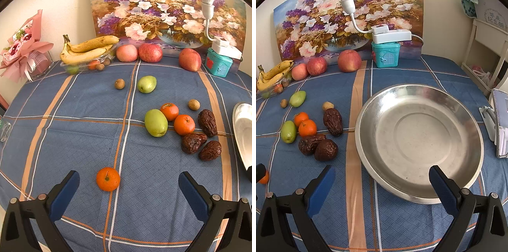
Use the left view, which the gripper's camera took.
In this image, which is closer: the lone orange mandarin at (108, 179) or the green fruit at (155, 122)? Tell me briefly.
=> The closer one is the lone orange mandarin.
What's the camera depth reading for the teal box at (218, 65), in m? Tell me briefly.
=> 0.262 metres from the camera.
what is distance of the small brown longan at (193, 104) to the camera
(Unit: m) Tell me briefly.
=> The depth is 0.220 metres.
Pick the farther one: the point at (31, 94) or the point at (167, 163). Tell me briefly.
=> The farther one is the point at (31, 94).
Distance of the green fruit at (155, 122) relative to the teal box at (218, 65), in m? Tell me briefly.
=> It comes to 0.324 metres.
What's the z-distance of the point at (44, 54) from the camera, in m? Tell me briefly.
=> 0.405 metres from the camera.
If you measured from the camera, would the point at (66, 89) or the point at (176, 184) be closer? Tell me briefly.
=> The nearer one is the point at (176, 184).
